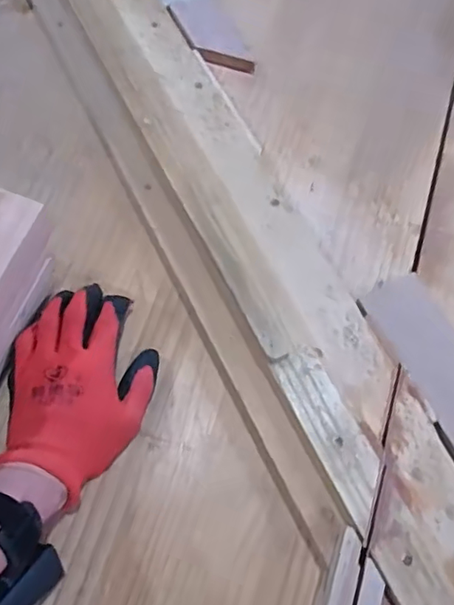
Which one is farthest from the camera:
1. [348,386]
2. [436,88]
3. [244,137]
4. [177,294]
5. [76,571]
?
[436,88]

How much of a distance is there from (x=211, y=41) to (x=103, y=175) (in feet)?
0.688

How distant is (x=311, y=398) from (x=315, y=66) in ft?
1.303

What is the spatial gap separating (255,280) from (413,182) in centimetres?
21.6

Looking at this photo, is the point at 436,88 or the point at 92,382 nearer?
the point at 92,382

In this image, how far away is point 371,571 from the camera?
39.0 cm

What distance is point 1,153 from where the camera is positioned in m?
0.567

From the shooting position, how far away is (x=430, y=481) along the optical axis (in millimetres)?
437

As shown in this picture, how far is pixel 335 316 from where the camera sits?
0.488 metres

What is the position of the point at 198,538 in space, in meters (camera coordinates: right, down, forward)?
(-0.023, 0.185, 0.428)

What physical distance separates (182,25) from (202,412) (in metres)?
0.448

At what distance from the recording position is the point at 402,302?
0.520 metres

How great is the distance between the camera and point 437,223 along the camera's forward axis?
55.4 cm

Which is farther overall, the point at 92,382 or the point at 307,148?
the point at 307,148

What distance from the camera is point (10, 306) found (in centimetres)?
43.2

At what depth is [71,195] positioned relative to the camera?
559 mm

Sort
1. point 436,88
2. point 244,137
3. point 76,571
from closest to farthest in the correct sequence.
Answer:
point 76,571, point 244,137, point 436,88

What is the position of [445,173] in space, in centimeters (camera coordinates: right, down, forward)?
(22.2, -13.1, 58.5)

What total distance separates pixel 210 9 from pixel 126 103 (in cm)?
21.2

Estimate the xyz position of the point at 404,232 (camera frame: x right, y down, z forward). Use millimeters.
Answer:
(172, -68, 555)

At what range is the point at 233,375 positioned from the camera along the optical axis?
1.516ft

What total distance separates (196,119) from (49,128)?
16.0 cm

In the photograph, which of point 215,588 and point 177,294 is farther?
point 177,294
